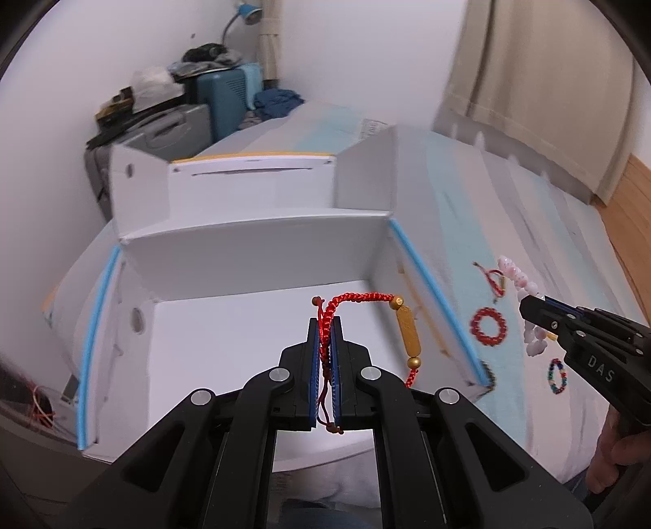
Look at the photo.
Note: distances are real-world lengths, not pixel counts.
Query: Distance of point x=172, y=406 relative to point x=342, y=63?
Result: ~1.365 metres
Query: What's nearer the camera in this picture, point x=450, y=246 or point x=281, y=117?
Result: point x=450, y=246
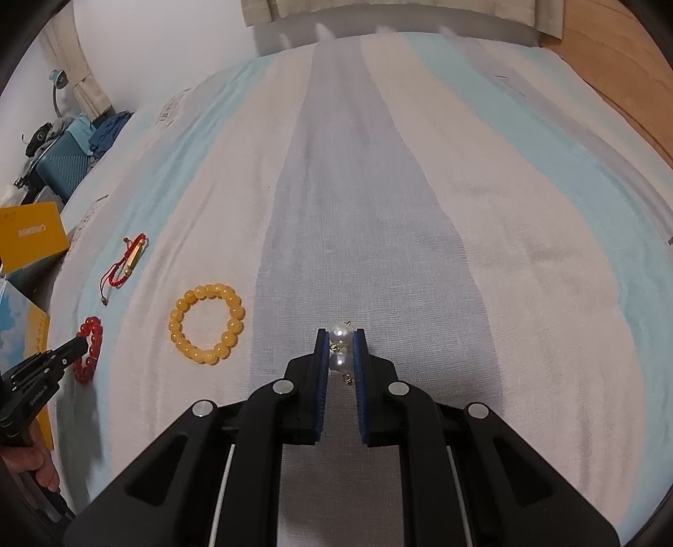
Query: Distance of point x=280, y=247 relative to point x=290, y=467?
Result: ~0.152 metres
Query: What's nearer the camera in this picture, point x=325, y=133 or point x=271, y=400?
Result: point x=271, y=400
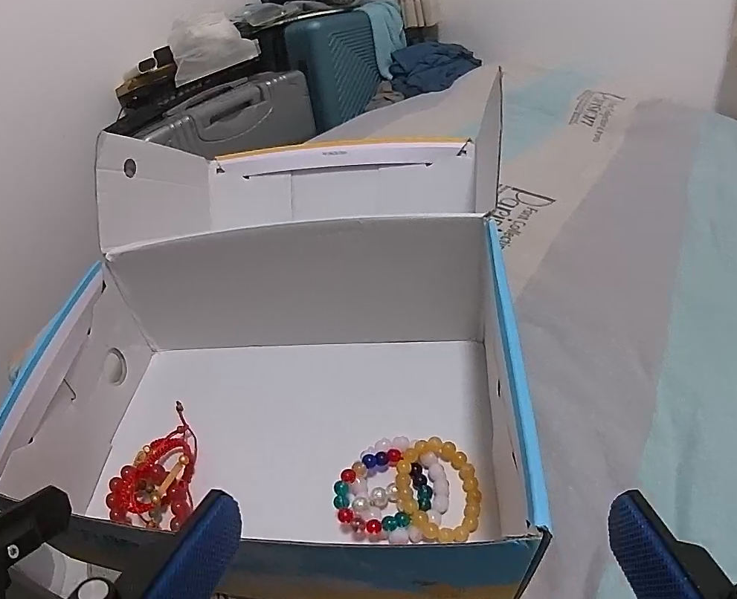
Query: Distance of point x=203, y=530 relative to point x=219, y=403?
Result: ~0.302 metres
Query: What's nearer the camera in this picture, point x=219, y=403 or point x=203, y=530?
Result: point x=203, y=530
